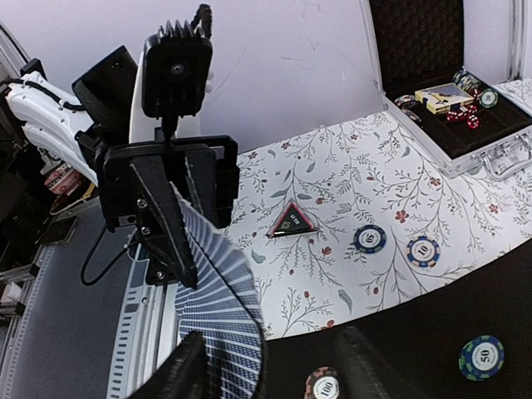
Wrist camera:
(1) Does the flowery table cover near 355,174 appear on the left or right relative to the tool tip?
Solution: Right
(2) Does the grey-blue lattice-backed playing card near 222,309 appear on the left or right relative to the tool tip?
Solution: Left
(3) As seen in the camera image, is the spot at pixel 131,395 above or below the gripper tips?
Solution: Below
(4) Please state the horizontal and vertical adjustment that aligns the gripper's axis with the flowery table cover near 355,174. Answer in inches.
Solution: Right: 5.1in, then down: 2.0in
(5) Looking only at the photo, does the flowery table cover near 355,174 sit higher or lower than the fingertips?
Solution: Higher
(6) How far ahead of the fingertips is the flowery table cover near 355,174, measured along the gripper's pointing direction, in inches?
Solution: About 12.4in
